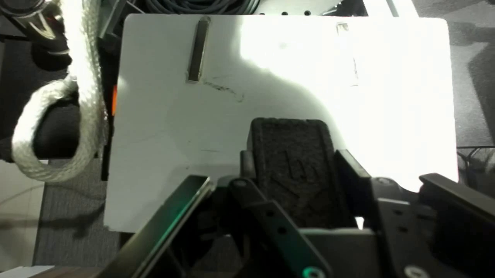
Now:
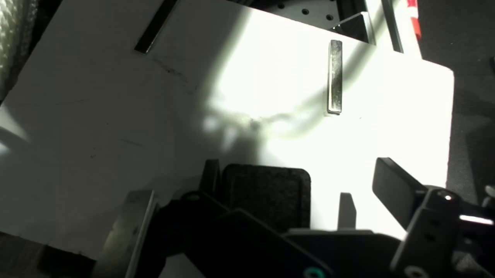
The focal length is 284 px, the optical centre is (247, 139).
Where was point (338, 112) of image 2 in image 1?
[357, 84]
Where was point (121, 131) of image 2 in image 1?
[202, 144]
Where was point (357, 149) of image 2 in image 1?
[378, 109]
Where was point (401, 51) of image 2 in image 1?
[397, 15]
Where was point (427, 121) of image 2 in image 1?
[430, 69]
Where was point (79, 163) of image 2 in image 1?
[182, 175]
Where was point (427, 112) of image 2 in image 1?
[428, 63]
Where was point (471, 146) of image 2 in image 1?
[473, 72]
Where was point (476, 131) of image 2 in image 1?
[476, 57]
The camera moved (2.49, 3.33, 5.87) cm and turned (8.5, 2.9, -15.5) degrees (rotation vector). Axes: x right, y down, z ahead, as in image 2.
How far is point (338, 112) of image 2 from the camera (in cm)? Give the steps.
Match in image 1: (357, 84)
Lens distortion: small
Corrected for the turn = (357, 84) rotated by (-8.5, -2.9, 15.5) degrees = (345, 155)
Parallax in y = 155 − 112 = 43 px
Pixels from centre = 155 − 139 = 16 px
Depth = (focal length × move down − pixels from centre × move ahead) ÷ parallax = (284 × 3.33 − 16 × 5.87) ÷ 43 = (945.72 − 93.92) ÷ 43 = 851.8 ÷ 43 = 19.8 cm
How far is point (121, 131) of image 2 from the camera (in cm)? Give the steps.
Match in image 1: (202, 144)
Lens distortion: small
Corrected for the turn = (202, 144) rotated by (-8.5, -2.9, 15.5) degrees = (181, 172)
Parallax in x = 181 − 121 = 60 px
Pixels from centre = 181 − 247 = -66 px
Depth = (focal length × move right − pixels from centre × move ahead) ÷ parallax = (284 × 2.49 − (-66) × 5.87) ÷ 60 = (707.16 − (-387.42)) ÷ 60 = 1094.58 ÷ 60 = 18.2 cm
